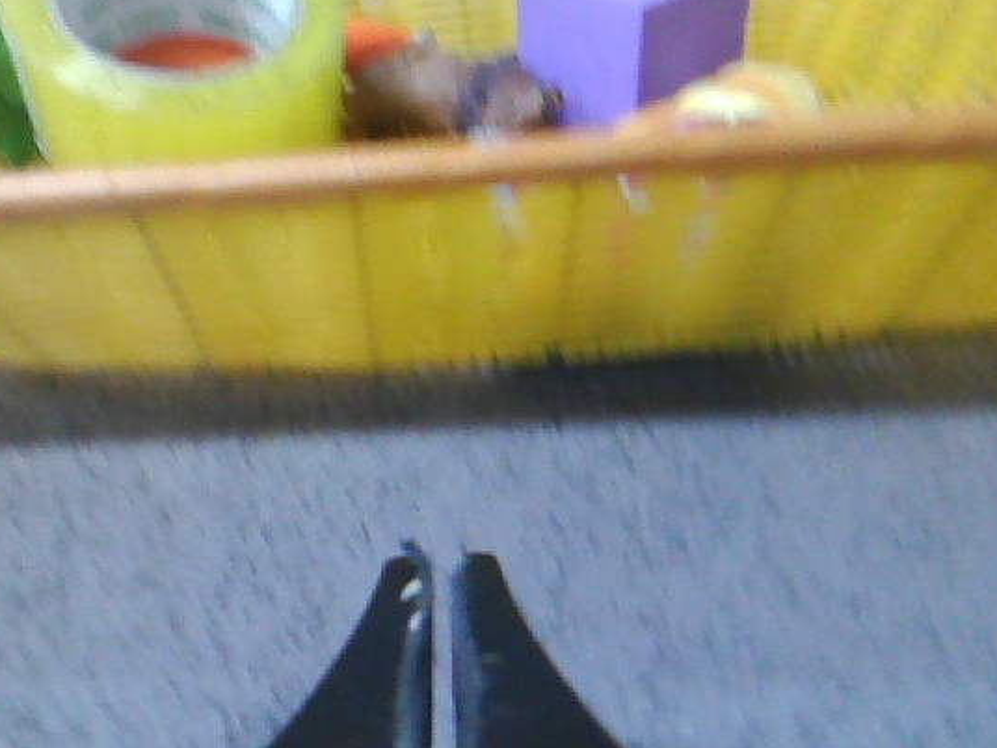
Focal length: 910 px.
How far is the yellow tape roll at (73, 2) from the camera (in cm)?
28.1
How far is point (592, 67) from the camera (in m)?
0.326
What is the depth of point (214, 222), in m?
0.188
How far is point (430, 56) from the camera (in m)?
0.366
